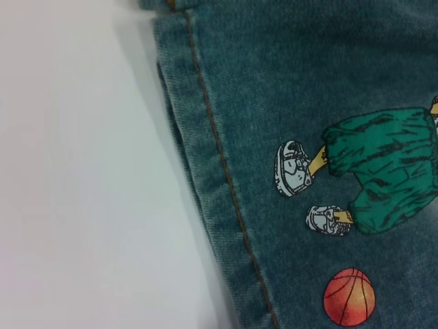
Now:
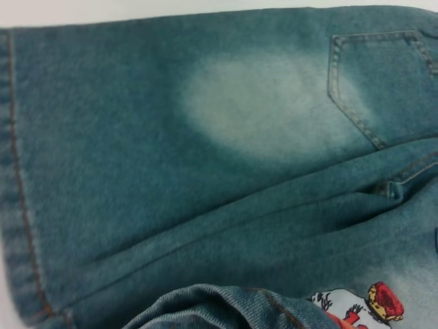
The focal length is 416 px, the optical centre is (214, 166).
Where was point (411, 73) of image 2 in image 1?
out of view
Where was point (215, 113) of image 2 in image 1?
out of view
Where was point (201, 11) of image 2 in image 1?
out of view
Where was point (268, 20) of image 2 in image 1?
out of view
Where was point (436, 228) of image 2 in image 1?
out of view
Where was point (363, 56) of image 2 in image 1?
out of view
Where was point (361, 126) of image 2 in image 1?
out of view
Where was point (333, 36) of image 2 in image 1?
out of view
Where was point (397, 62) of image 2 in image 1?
out of view
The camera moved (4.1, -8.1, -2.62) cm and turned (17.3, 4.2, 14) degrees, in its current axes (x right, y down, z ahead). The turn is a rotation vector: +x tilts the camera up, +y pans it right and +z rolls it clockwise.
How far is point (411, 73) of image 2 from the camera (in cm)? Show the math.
In image 1: out of view, so can't triangulate
Depth ≈ 37.0 cm
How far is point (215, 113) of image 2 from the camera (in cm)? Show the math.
In image 1: out of view, so can't triangulate
Depth ≈ 29.3 cm
